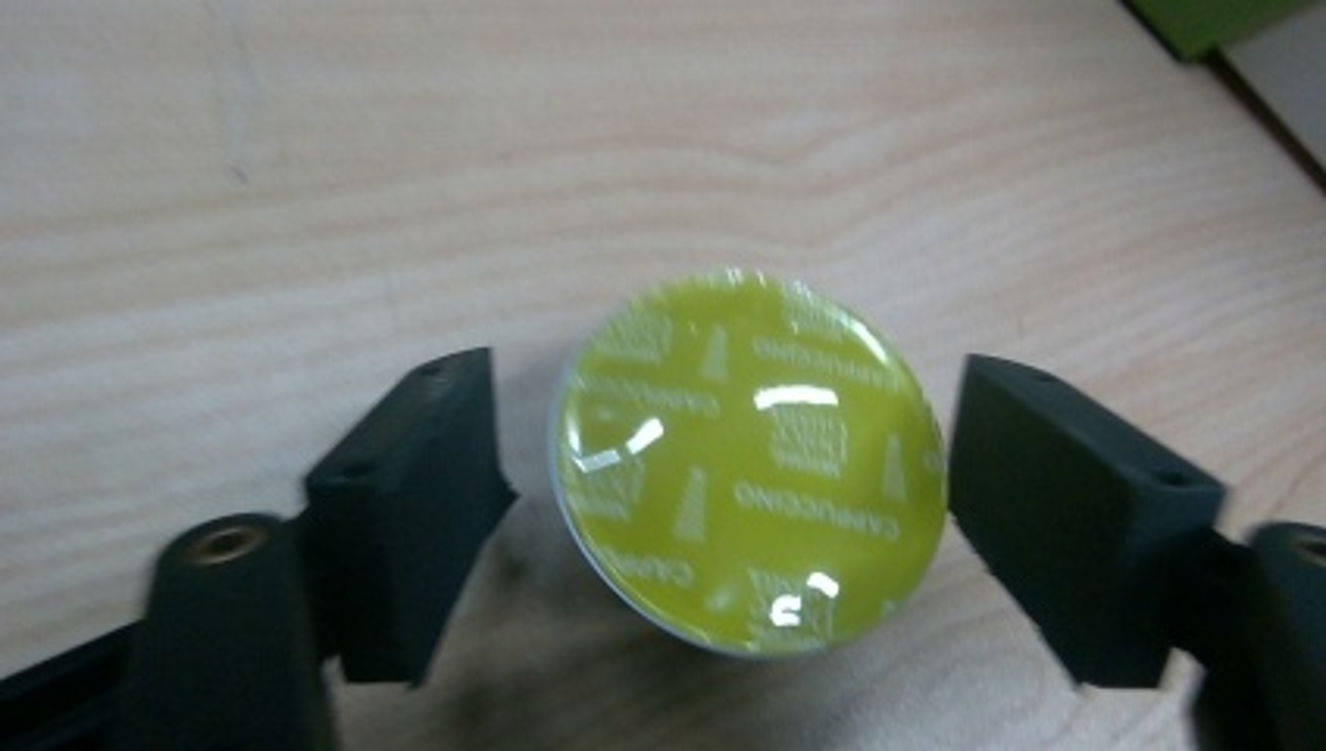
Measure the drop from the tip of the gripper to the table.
0.6 inches
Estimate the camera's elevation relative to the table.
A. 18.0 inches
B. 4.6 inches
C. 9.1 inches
B.
